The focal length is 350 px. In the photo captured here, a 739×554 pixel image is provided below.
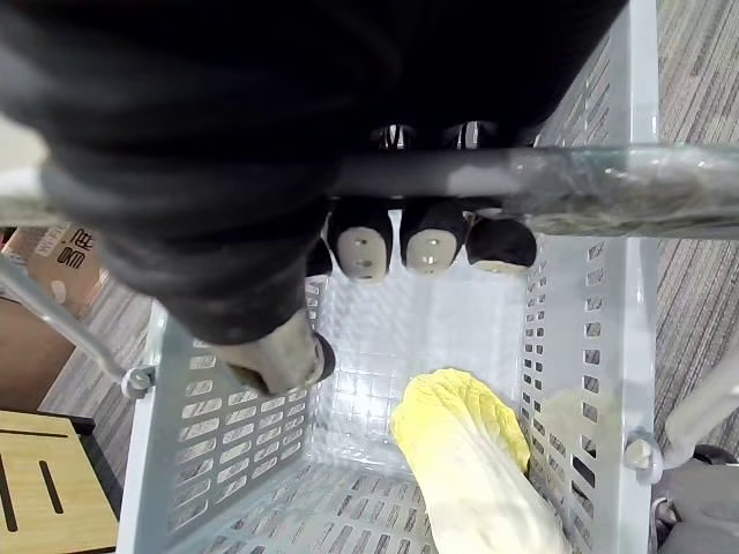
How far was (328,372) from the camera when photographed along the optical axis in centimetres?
11.7

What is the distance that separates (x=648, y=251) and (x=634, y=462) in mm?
90

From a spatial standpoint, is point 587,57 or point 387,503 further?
point 387,503

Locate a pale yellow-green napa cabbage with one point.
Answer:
(468, 456)

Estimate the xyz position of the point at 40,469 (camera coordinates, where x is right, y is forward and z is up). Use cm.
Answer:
(-77.0, 82.6, -43.5)

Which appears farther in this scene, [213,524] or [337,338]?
[337,338]

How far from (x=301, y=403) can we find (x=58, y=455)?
96.1 cm

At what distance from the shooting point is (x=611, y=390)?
164 millimetres

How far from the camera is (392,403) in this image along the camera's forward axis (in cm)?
36.0

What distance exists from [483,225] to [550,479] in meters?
0.22

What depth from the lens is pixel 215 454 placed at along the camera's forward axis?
0.816 ft

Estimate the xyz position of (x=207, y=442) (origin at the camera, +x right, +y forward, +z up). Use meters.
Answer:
(-0.106, 0.241, -0.106)

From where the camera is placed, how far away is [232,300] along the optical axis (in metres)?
0.07

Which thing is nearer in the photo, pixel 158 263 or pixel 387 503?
pixel 158 263

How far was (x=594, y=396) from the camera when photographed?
181mm

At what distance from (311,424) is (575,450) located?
25.4 centimetres

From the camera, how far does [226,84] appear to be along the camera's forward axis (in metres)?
0.04

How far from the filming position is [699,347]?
49.9cm
